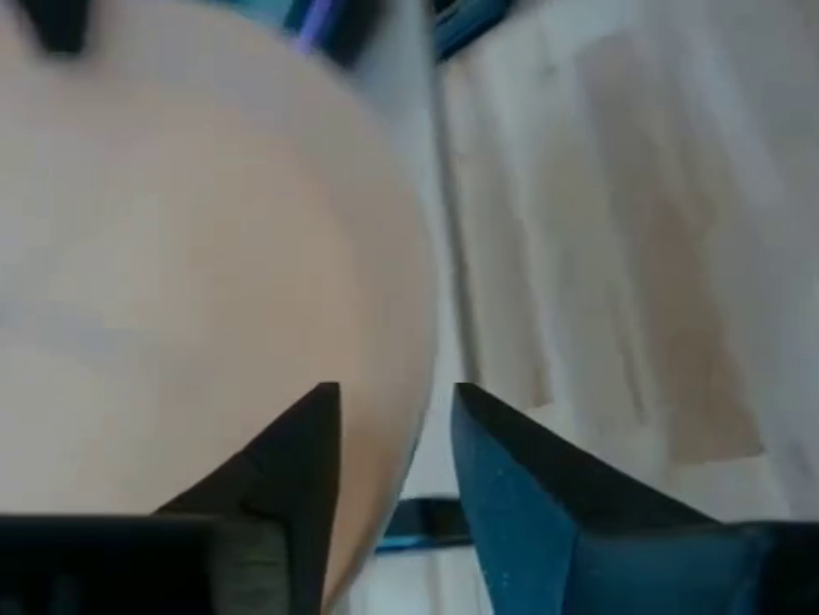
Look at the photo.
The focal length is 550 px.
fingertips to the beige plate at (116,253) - 8.9 centimeters
